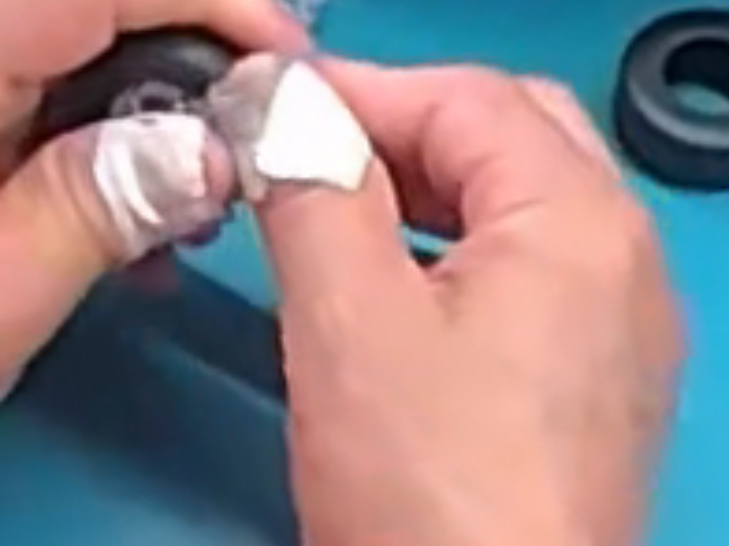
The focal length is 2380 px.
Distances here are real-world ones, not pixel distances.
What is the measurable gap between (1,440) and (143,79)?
9.3cm

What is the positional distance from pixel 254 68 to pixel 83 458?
0.10m

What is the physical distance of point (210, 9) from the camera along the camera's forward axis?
42.1 centimetres

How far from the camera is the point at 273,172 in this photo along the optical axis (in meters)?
0.41

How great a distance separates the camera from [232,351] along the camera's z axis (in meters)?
0.49

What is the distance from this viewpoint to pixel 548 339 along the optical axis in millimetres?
381

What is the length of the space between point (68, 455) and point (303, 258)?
10.0 centimetres

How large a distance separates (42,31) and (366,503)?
105 millimetres

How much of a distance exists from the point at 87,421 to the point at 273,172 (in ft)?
0.30

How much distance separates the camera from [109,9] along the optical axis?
1.372 feet

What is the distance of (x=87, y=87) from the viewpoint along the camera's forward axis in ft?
1.40

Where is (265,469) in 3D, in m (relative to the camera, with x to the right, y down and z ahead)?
(-0.020, 0.039, 0.472)

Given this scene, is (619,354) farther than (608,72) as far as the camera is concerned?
No

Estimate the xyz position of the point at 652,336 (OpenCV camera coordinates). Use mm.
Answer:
(47, 11, 397)

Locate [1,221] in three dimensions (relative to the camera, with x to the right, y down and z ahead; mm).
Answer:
(-65, -9, 421)

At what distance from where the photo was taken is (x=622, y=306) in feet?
1.27

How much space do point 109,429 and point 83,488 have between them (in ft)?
0.04

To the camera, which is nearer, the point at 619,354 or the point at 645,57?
the point at 619,354

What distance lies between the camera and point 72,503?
47.2 cm

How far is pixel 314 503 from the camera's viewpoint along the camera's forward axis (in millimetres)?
382

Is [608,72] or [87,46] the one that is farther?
[608,72]
